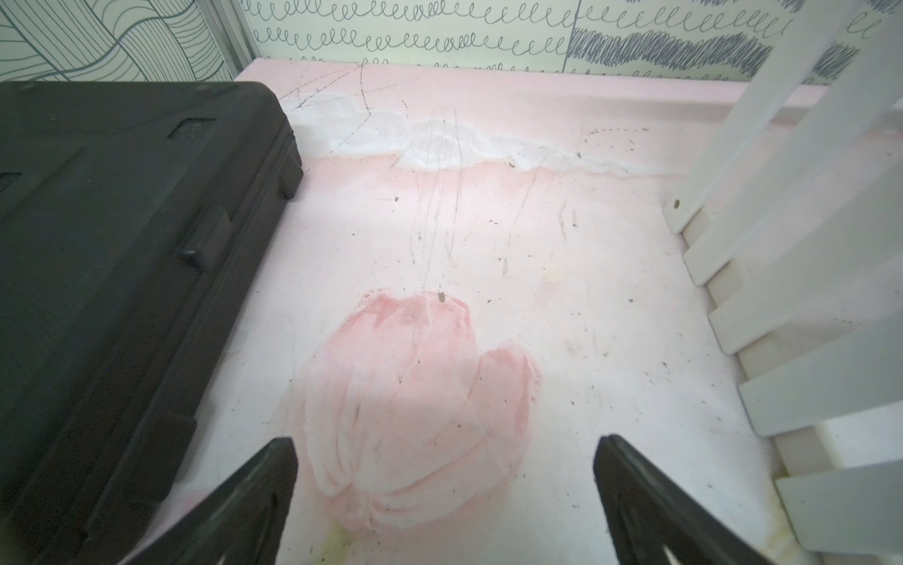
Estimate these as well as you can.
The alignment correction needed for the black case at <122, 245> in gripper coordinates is 126 millimetres left and 42 millimetres up.
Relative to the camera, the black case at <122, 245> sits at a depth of 123 millimetres.
